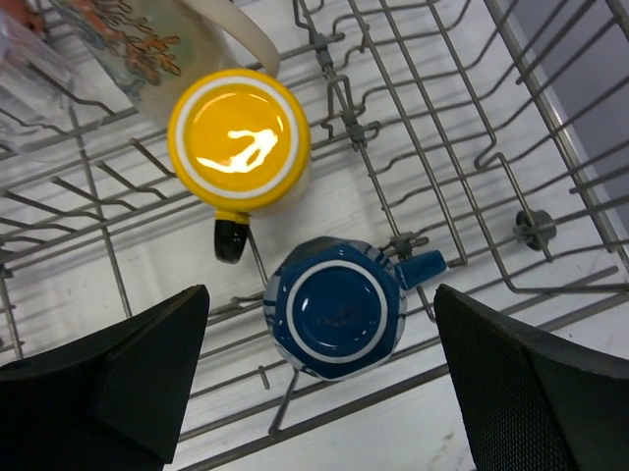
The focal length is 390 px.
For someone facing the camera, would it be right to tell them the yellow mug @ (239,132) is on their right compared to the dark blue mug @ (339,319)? yes
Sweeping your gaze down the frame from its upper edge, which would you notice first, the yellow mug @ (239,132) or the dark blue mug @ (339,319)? the yellow mug
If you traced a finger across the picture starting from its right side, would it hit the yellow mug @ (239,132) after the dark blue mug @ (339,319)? yes
